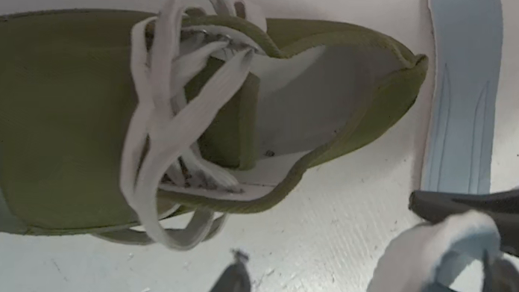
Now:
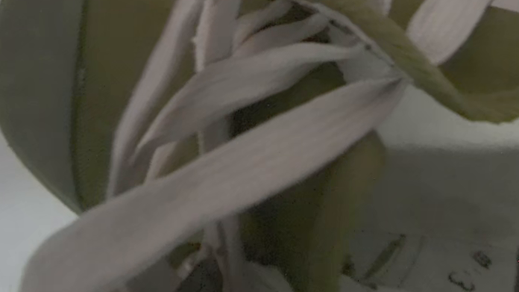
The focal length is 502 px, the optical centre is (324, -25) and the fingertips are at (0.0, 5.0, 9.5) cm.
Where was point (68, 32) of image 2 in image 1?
out of view
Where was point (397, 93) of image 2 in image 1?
[250, 56]
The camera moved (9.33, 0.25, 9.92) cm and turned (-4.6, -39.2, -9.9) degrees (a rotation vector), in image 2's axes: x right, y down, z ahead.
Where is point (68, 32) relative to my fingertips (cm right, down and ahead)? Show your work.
In image 1: out of view, so can't triangulate
Estimated depth ~ 16.1 cm
Right of the camera ~ -8.3 cm
Down from the camera ~ 1.7 cm
Offset = (right, down, depth) - fingertips = (-8.3, 1.7, 16.1) - (0.0, 5.0, 9.5) = (-8.3, -3.3, 6.6) cm
Between the fingers? no
